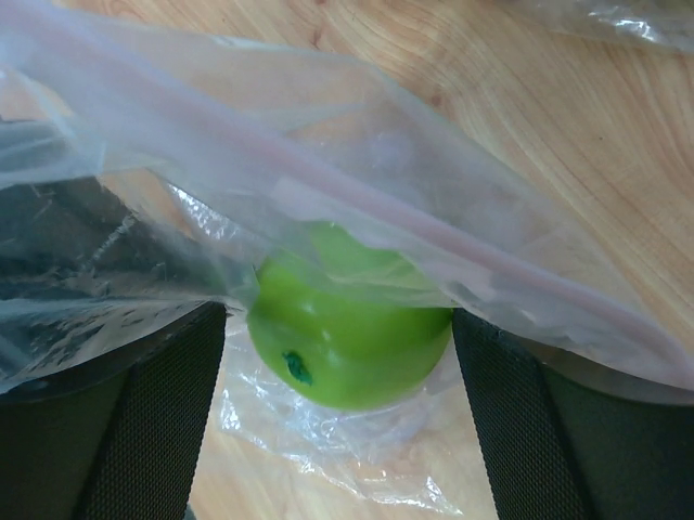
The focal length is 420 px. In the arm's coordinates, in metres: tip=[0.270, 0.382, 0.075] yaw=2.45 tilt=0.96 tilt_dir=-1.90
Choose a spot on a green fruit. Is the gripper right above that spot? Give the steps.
Green fruit: pixel (352, 352)
Going straight down, the gripper lands at: (339, 315)
Offset right in the image ≈ 0.008 m
Offset up in the image ≈ -0.011 m
Image right, in the arm's axes = (cos(yaw), sin(yaw)) = (cos(2.45), sin(2.45)) = (-0.770, 0.638)
Image up, in the arm's axes = (-sin(yaw), cos(yaw)) = (-0.638, -0.770)
Move = offset right × image right + offset up × image up = 0.008 × (-0.770, 0.638) + (-0.011) × (-0.638, -0.770) = (0.001, 0.014) m
Goal = tip + move = (0.270, 0.382) + (0.001, 0.014) = (0.271, 0.396) m
Distance to move = √(0.001² + 0.014²) = 0.014 m
Lined up (within 0.02 m)? 0.014 < 0.02, so yes
